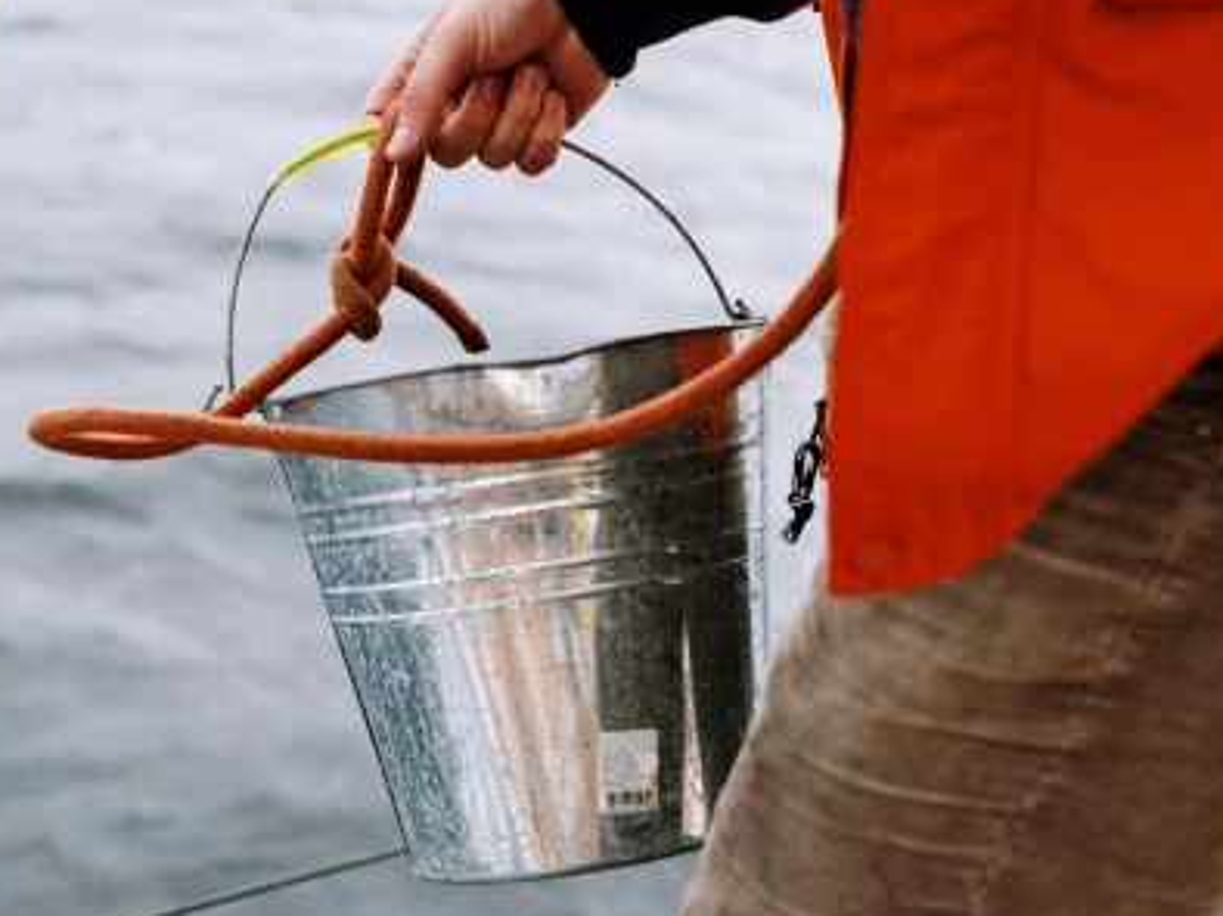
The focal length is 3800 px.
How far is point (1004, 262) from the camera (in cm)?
145.9
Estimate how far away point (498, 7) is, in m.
1.929
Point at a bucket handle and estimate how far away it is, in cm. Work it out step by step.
Position in the image: (367, 135)
Endpoints: (243, 240), (684, 228)
Apparent span = √((684 − 243)² + (240 − 228)²) = 441 px
Real span ≈ 24.7 cm
Depth = focal length × real span ÷ apparent span = 3800 × 24.7 ÷ 441 = 212.8 cm
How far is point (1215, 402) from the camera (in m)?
1.539
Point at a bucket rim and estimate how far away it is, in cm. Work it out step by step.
Position in the image: (510, 364)
Endpoints: (262, 408), (758, 321)
Apparent span = √((758 − 262)² + (408 − 321)²) = 504 px
Real span ≈ 26.9 cm
Depth = focal length × real span ÷ apparent span = 3800 × 26.9 ÷ 504 = 202.8 cm
